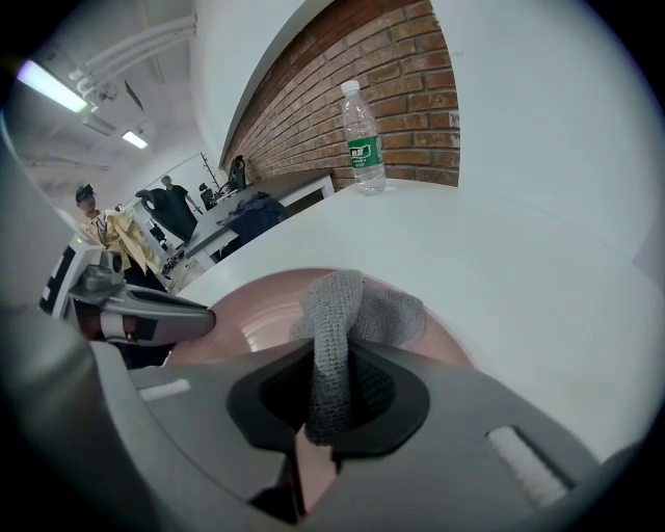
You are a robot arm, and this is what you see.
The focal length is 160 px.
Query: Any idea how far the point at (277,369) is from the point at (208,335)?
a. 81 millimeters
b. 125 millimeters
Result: b.
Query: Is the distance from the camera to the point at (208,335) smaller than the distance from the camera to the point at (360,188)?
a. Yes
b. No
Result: a.
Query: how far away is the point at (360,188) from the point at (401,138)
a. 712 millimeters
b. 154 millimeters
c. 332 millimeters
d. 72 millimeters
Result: c.
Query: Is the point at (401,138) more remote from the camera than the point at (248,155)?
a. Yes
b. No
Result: b.
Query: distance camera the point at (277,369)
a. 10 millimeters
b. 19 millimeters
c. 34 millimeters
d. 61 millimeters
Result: d.
